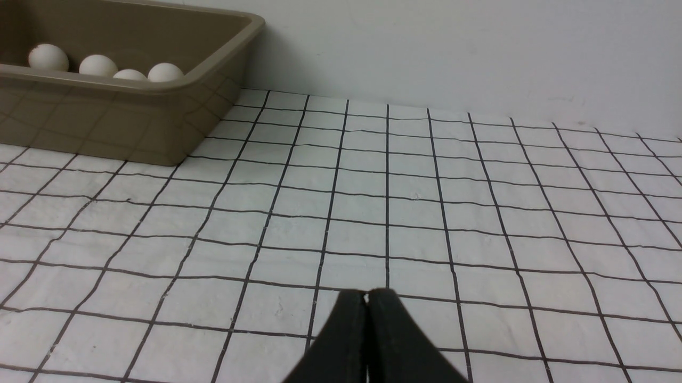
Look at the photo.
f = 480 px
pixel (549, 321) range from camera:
319 mm
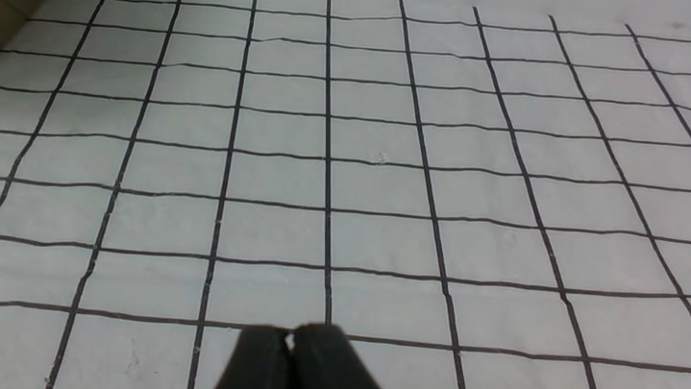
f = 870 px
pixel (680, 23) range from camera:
584 mm
